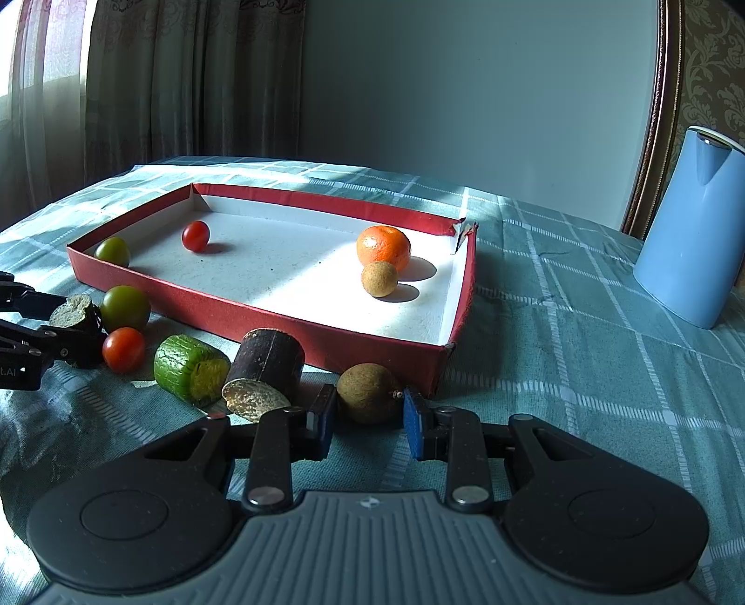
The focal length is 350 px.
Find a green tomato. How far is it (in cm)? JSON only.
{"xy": [125, 307], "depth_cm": 17.8}
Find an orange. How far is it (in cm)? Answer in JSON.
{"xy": [381, 242], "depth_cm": 26.1}
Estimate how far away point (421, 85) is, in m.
0.964
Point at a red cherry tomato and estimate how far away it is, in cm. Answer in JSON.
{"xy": [195, 238], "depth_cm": 27.5}
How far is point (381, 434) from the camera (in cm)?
14.7
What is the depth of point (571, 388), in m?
0.186
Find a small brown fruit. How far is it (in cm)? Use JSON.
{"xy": [378, 276], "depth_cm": 24.1}
